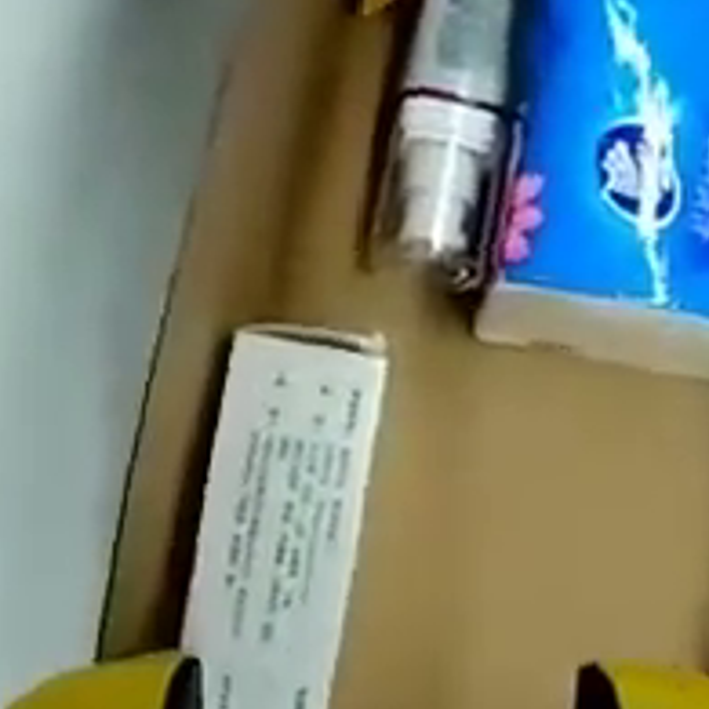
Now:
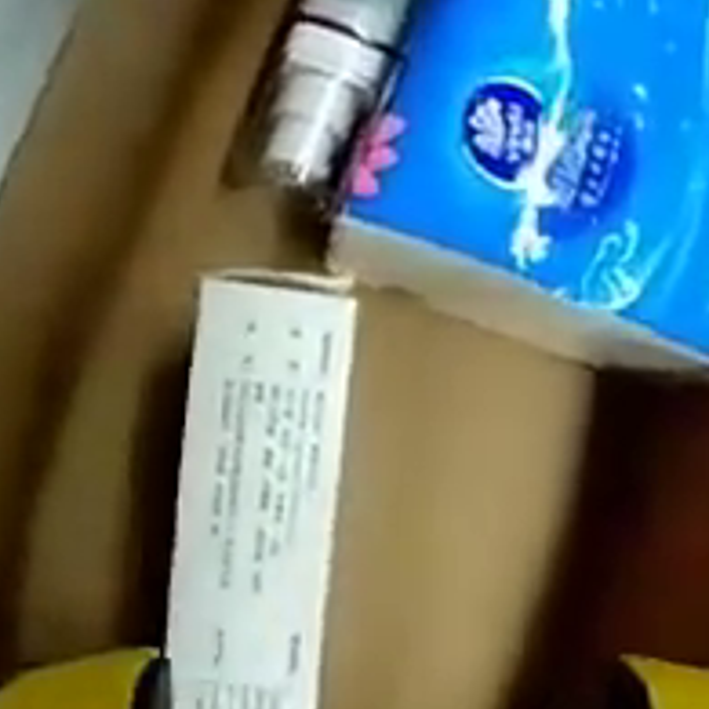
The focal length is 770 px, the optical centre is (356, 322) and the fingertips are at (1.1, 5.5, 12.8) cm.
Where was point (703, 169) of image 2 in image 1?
out of view
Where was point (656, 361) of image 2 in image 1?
out of view
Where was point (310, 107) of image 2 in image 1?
[434, 178]
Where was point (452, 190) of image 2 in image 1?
[598, 238]
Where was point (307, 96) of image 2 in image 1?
[429, 168]
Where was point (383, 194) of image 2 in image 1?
[534, 254]
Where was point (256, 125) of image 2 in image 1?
[384, 206]
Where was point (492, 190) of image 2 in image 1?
[634, 230]
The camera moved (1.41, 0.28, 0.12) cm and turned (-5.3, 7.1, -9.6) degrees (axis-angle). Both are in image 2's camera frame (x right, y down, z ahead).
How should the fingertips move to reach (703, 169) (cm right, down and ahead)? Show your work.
Same point in image 1: out of view, so can't triangulate
Estimated depth: about 15.3 cm
Right of the camera: about 7.6 cm
Down from the camera: about -3.4 cm
Offset = (right, down, depth) - fingertips = (7.6, -3.4, 15.3) - (1.1, 5.5, 12.8) = (6.5, -8.9, 2.5) cm
Would closing now pinch that exact spot? no
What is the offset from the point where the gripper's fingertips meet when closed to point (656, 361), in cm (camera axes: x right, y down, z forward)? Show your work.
Same point in image 1: out of view, so can't triangulate
Estimated depth: about 17.0 cm
Right of the camera: about 7.0 cm
Down from the camera: about 0.9 cm
Offset = (right, down, depth) - fingertips = (7.0, 0.9, 17.0) - (1.1, 5.5, 12.8) = (5.9, -4.6, 4.2) cm
Would closing now pinch that exact spot? no
